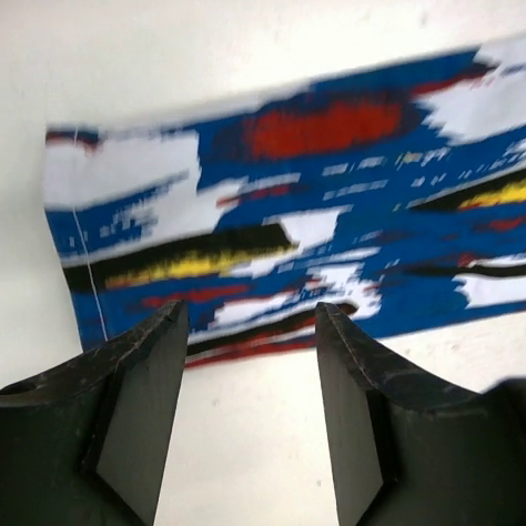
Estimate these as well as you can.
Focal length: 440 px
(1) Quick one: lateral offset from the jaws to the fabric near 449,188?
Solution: Probably 0.117 metres right.
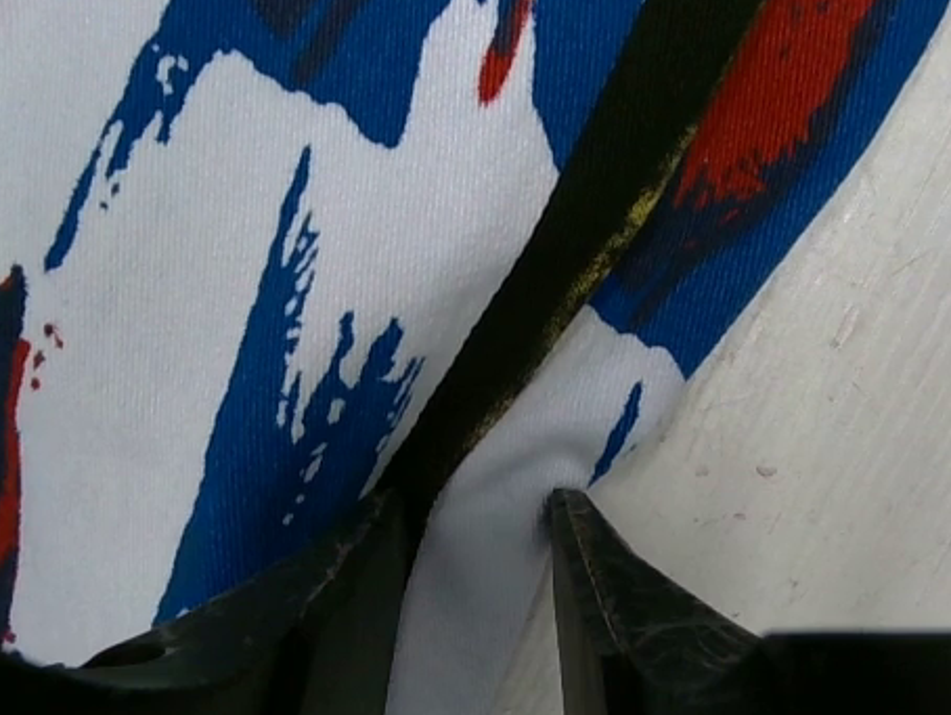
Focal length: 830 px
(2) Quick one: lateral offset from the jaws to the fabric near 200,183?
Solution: Probably 0.047 metres left.
